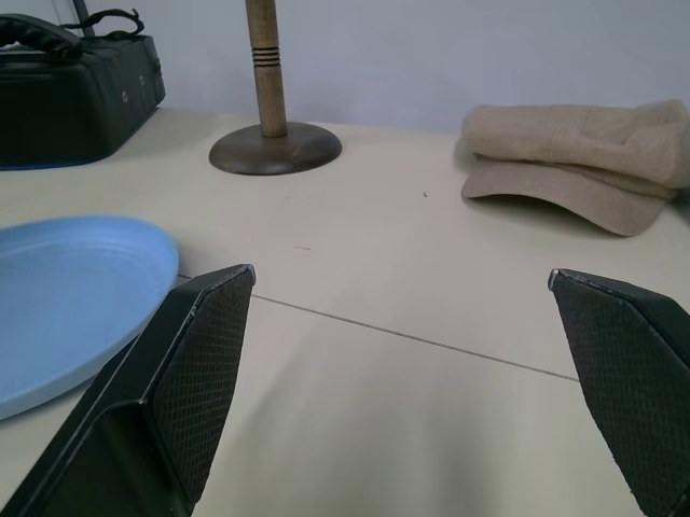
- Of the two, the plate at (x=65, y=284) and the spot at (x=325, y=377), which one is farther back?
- The plate at (x=65, y=284)
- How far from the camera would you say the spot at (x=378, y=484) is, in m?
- Approximately 0.172 m
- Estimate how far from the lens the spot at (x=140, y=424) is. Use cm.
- Approximately 5.8 cm
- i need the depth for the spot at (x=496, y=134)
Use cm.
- Approximately 36.2 cm
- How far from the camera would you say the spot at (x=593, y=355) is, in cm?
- Approximately 8.6 cm
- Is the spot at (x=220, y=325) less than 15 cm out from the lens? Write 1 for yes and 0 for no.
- 1
